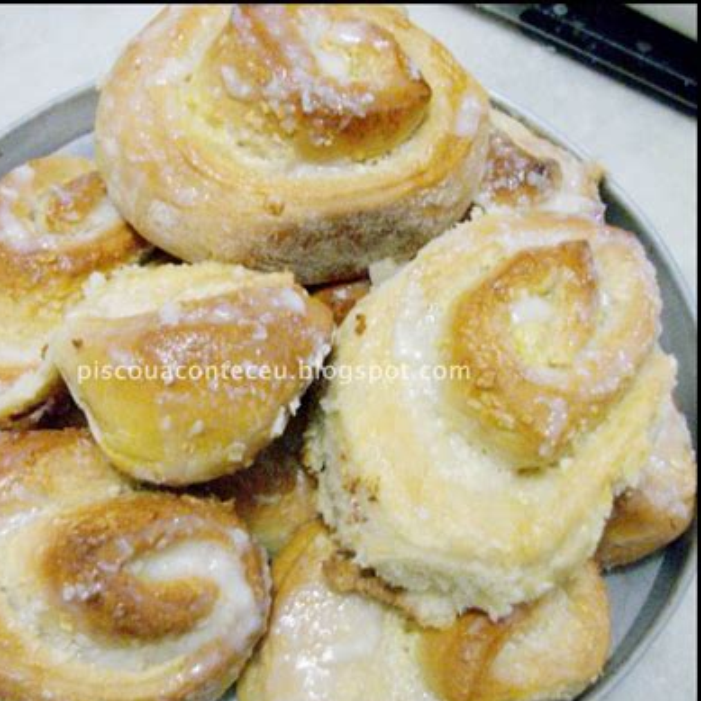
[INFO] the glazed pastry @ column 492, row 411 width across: 8.6 cm
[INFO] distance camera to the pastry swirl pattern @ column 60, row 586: 36.0 cm
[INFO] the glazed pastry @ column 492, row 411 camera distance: 36.6 cm
